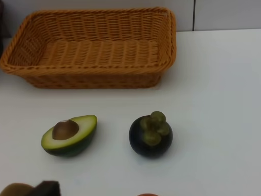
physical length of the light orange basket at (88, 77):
30 centimeters.
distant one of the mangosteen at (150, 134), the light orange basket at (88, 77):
The light orange basket.
